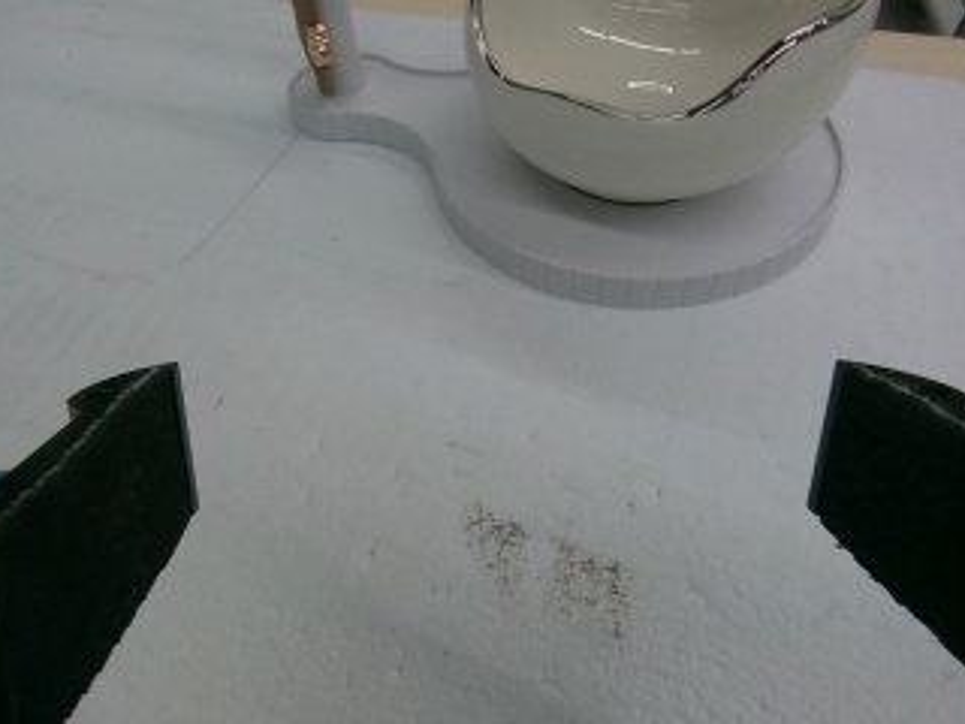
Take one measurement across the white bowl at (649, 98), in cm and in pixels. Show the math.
Real size ≈ 11.2 cm
Edge pixels: (484, 101), (833, 101)
Size in pixels = 833 - 484 = 349 px
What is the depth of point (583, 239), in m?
0.246
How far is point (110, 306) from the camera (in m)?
0.266
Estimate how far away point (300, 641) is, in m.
0.181
